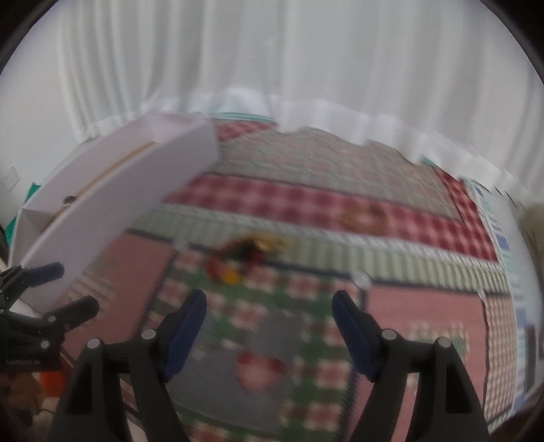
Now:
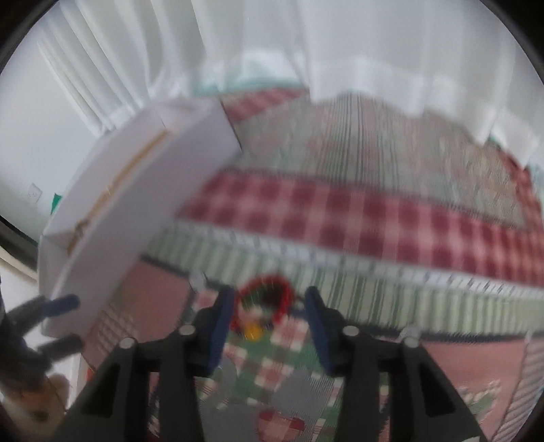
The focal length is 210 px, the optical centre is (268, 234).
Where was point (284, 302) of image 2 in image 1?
[255, 257]
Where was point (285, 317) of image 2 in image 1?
[256, 267]
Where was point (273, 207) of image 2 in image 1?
[246, 197]
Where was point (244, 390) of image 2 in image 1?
[221, 333]
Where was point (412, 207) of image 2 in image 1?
[352, 200]
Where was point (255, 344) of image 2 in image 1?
[232, 289]
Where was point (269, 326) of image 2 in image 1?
[244, 274]
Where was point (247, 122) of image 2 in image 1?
[226, 142]
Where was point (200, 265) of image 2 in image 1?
[184, 233]
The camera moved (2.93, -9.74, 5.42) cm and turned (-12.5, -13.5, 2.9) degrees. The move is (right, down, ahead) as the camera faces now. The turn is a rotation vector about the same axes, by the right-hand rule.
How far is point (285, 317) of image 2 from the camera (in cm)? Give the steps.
Same point in image 1: (256, 267)
Lens distortion: small
With the camera's turn undone = (256, 267) rotated by (12.5, 13.5, -2.9) degrees = (306, 220)
Disparity in y = 220 - 317 = -97 px
Pixels from centre = 220 - 234 = -14 px
Depth = (focal length * move down - pixels from centre * move ahead) / disparity = (210 * (-9.74) - (-14) * 5.42) / (-97) = (-2045.4 - (-75.88)) / (-97) = -1969.52 / (-97) = 20.3 cm
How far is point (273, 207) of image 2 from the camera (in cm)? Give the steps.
Same point in image 1: (246, 197)
Lens distortion: small
With the camera's turn undone = (246, 197) rotated by (12.5, 13.5, -2.9) degrees = (293, 147)
Disparity in y = 147 - 207 = -60 px
Pixels from centre = 147 - 234 = -87 px
Depth = (focal length * move down - pixels from centre * move ahead) / disparity = (210 * (-9.74) - (-87) * 5.42) / (-60) = (-2045.4 - (-471.54)) / (-60) = -1573.86 / (-60) = 26.2 cm
